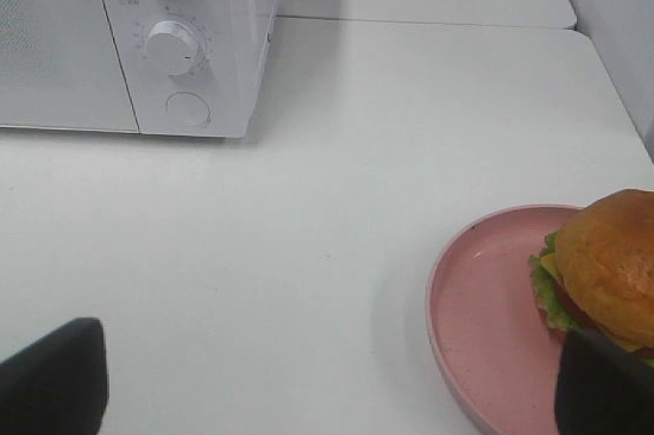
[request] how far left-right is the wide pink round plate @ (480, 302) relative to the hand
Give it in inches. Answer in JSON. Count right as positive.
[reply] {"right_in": 3.9}
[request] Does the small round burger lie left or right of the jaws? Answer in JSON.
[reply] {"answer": "right"}
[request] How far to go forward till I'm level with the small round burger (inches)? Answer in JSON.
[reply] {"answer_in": 6.9}
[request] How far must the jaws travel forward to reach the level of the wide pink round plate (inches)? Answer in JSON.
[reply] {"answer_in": 9.8}
